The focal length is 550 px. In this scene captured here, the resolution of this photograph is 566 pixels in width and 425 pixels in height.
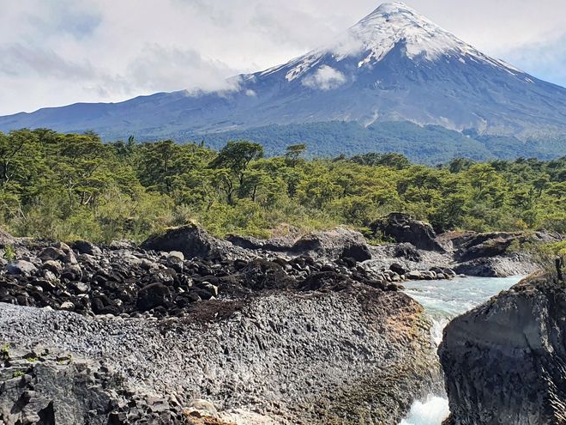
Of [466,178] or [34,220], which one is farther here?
[466,178]

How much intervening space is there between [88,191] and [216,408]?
78.1 feet

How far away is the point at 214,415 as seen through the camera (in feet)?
32.8

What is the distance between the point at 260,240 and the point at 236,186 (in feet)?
35.3

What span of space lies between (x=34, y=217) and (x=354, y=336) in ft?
56.1

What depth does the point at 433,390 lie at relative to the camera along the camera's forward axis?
12436 millimetres

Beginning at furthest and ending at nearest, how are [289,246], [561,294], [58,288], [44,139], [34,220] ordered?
[44,139] → [289,246] → [34,220] → [58,288] → [561,294]

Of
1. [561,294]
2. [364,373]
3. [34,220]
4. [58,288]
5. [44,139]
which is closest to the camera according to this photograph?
[561,294]

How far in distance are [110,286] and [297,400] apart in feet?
24.3

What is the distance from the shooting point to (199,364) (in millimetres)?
11399

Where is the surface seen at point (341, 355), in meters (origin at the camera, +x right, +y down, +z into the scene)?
(1.38, 3.33, 12.83)

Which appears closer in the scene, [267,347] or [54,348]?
[54,348]

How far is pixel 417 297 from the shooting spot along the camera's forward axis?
19.1 meters

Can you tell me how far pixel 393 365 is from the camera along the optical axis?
12865 mm

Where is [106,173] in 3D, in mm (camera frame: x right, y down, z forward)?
(-10714, -2416, 34909)

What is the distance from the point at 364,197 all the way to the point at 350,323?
25.0 m

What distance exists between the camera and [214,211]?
31.9 meters

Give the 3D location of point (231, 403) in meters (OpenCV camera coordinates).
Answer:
(-0.98, 3.66, 10.71)

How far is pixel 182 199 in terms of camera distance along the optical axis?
1348 inches

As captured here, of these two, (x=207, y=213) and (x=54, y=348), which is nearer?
(x=54, y=348)

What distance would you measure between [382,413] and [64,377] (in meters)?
6.22

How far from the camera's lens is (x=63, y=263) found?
18.2m

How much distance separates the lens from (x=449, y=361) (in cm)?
1014
